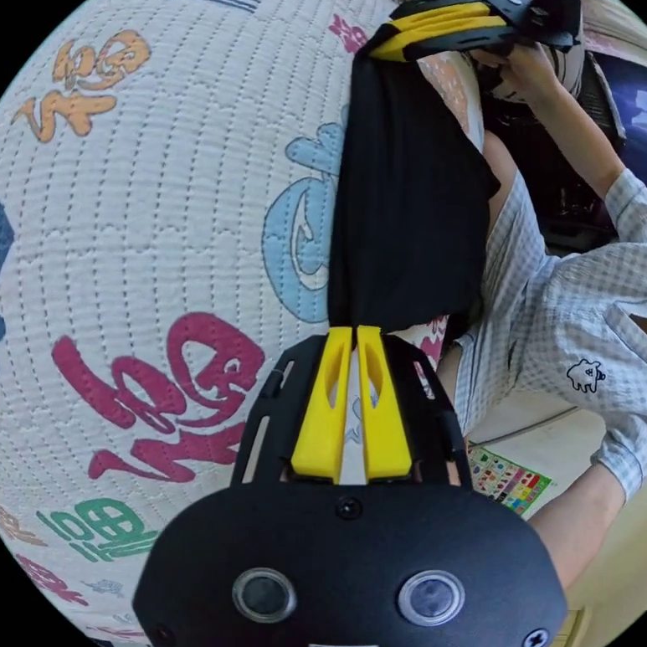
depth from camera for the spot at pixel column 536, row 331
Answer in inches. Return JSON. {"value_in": 15.1}
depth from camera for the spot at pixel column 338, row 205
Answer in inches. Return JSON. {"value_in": 6.3}
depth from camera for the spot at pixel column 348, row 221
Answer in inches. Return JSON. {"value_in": 6.4}
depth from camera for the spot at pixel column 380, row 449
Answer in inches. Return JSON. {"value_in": 2.5}
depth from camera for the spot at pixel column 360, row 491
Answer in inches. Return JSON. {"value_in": 1.9}
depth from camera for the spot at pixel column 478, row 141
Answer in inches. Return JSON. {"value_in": 10.8}
